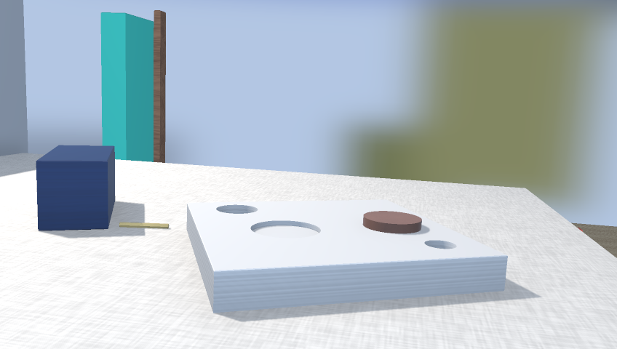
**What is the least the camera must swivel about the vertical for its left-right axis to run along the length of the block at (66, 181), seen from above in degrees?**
73 degrees.

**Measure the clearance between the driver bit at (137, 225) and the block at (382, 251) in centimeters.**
1.6 cm.

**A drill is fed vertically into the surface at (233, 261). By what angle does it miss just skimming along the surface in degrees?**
90 degrees.

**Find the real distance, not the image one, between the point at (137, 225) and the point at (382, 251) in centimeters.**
23.1 cm.

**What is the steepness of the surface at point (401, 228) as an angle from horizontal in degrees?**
90 degrees.

